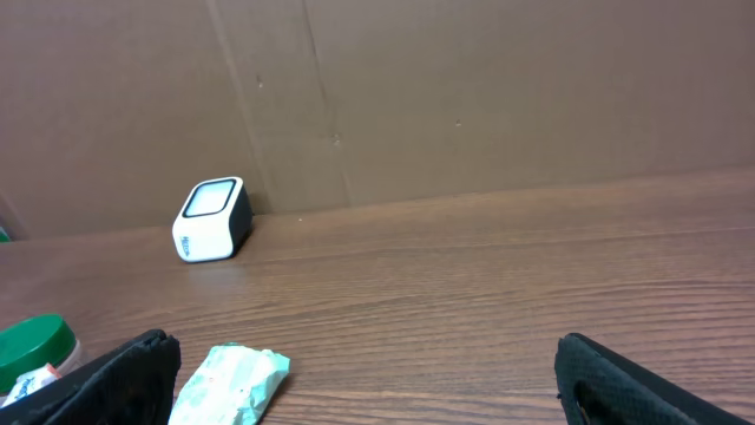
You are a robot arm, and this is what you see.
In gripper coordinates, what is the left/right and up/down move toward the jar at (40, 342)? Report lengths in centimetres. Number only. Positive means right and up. (-27, -15)
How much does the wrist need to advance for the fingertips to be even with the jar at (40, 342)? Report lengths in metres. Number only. 0.16
